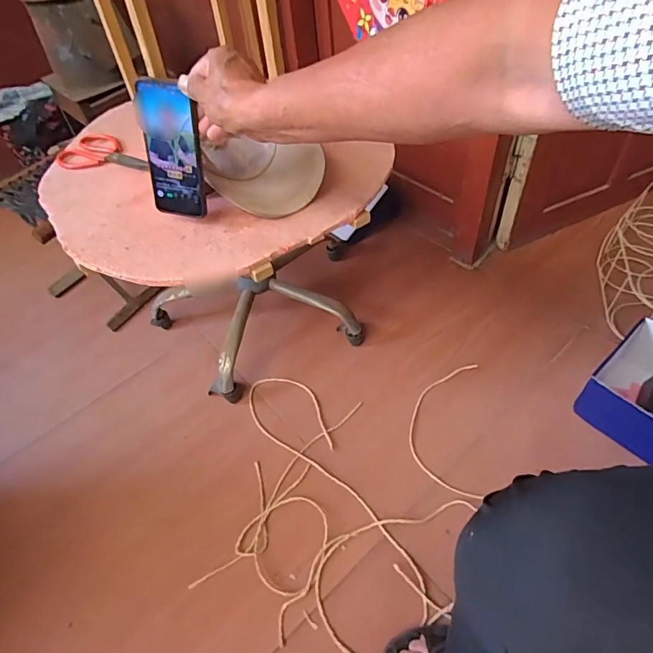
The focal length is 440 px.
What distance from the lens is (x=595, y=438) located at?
767mm

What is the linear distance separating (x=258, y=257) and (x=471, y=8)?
14.47 inches

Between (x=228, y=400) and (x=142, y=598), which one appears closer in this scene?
(x=142, y=598)

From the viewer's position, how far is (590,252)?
42.19 inches

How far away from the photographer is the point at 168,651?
64.0 cm

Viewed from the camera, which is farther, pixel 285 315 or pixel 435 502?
pixel 285 315

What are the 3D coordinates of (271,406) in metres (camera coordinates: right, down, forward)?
(-0.109, 0.159, 0.880)

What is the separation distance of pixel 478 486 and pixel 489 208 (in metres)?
0.611

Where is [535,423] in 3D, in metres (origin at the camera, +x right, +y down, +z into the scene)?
(0.377, 0.174, 0.796)

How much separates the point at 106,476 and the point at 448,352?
0.684m

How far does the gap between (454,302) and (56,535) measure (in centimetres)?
87.9

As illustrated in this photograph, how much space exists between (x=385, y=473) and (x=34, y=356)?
2.690 ft

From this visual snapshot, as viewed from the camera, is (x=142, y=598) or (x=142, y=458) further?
(x=142, y=458)

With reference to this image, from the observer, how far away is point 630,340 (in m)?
0.814

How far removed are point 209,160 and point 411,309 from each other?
21.46 inches

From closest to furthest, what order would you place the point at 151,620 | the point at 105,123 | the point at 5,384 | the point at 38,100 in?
the point at 151,620, the point at 105,123, the point at 5,384, the point at 38,100

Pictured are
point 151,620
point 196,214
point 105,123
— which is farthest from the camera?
point 105,123

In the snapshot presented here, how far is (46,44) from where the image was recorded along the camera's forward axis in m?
1.046

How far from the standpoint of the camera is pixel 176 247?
59.8 cm

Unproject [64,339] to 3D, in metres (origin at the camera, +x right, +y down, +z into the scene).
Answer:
(-0.606, 0.031, 1.021)

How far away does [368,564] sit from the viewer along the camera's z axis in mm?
685

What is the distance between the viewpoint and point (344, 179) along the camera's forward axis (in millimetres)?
640

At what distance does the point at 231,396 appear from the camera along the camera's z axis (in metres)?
0.882
